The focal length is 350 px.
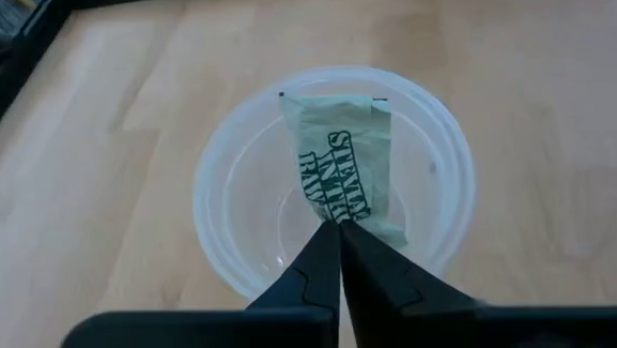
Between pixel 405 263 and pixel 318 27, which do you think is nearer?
pixel 405 263

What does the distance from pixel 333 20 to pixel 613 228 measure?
0.626ft

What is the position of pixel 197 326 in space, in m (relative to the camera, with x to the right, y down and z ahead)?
(-0.011, 0.015, 0.035)

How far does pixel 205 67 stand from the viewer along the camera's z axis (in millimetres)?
241

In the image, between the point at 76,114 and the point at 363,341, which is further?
the point at 76,114

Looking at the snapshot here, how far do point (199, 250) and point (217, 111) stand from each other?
0.292 feet

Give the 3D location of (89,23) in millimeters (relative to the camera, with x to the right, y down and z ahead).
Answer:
(-196, -135, 304)

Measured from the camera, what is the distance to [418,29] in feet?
0.704

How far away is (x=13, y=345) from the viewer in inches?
6.76

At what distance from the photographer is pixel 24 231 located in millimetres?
206

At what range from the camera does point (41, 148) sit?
238mm

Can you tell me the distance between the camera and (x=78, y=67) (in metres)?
0.275

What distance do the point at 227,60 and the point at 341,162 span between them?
0.167 meters

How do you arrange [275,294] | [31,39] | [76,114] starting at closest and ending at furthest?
1. [275,294]
2. [76,114]
3. [31,39]

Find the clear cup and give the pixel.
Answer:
(227,179)

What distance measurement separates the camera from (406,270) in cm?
7.2

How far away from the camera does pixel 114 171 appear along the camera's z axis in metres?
0.212

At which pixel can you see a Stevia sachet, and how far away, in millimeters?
(339,163), 107 millimeters

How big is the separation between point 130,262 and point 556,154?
215 millimetres
